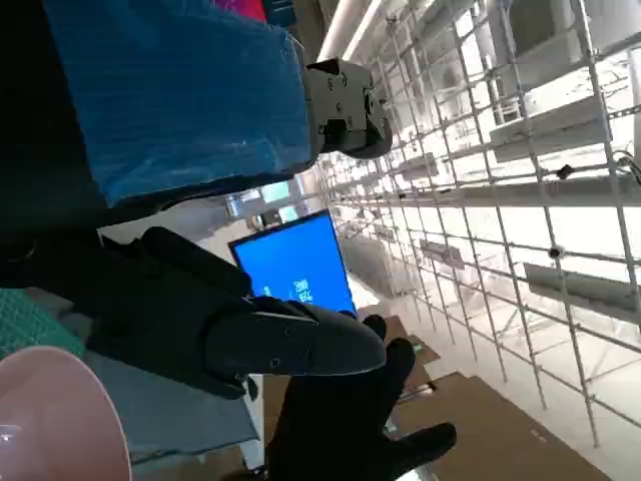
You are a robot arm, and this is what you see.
1. Distance between the spot at (547, 416) and the spot at (635, 173) please
Report lengths in metres. A rough figure will do. Number only.
2.4
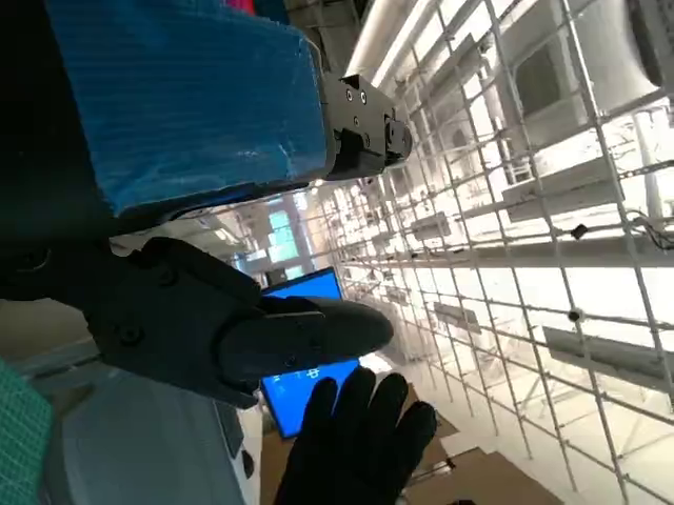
2. Distance between the spot at (143, 429) and the spot at (415, 23) please
Report lengths in metres. A rough figure will do. Number only.
4.2
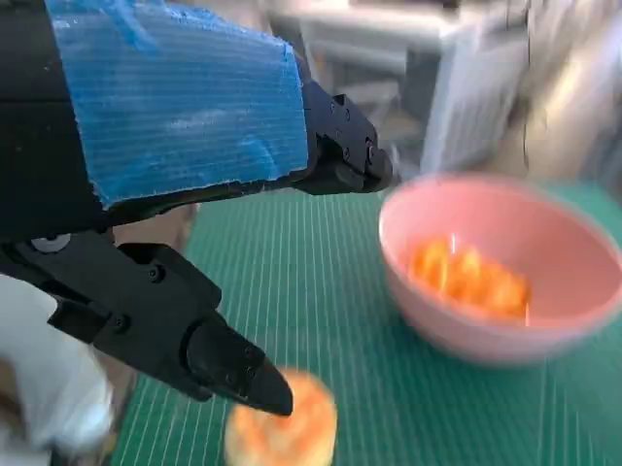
3. Distance between the spot at (420, 374) and the spot at (346, 74) please
Report lengths in metres. A rough figure will do. Number only.
1.4
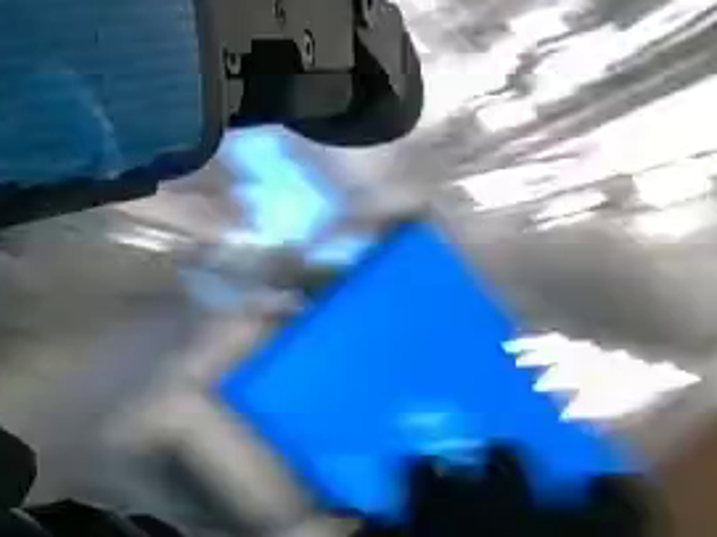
4. Distance between the spot at (186, 472) and the spot at (107, 490) please
Report lengths in metres. A rough figure will do. Number only.
0.2
